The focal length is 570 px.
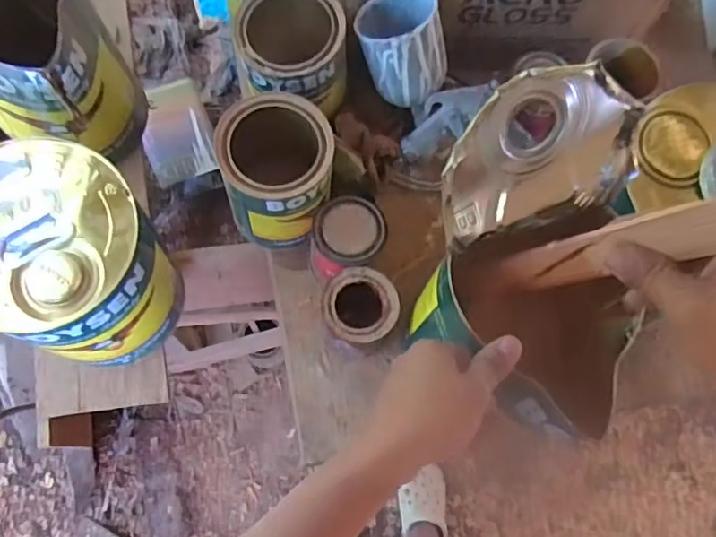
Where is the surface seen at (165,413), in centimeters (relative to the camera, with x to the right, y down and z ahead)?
(-42.2, 32.0, 121.8)

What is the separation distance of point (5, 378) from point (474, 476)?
94.6cm

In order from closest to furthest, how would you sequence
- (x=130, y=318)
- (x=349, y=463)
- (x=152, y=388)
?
(x=349, y=463) → (x=130, y=318) → (x=152, y=388)

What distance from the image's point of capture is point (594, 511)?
1.27 meters

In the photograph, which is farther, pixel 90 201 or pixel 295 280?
pixel 295 280

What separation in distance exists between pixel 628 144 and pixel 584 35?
30.6cm

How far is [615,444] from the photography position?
1.30m

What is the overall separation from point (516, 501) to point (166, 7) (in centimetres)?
146.4

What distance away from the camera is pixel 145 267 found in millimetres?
497

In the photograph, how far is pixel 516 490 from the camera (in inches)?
49.11

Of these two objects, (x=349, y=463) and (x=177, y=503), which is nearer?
(x=349, y=463)

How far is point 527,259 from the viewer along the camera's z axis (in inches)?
16.93

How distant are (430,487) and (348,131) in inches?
34.86

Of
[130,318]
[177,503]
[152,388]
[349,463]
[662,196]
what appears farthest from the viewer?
[177,503]

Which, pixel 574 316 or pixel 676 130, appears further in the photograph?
pixel 574 316

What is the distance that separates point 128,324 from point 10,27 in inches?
10.72

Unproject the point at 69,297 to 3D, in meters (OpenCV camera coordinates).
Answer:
(-0.229, 0.024, 0.448)

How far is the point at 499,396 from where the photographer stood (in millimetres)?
436

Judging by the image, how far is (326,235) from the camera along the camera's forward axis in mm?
552

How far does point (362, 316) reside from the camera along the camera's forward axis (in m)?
0.62

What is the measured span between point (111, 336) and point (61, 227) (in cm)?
11.2

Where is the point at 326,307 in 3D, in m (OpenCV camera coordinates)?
(-0.030, 0.039, 0.537)

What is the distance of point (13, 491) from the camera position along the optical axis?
125.4cm
